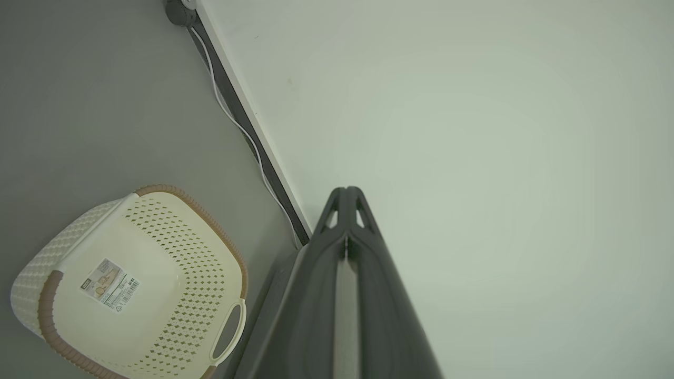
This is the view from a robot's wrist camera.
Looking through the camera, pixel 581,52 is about 43.3 centimeters away.
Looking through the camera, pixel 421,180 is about 69.0 centimeters away.
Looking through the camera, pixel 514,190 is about 63.8 centimeters away.
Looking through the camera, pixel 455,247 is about 81.8 centimeters away.
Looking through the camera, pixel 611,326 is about 83.2 centimeters away.
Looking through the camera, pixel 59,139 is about 32.9 centimeters away.
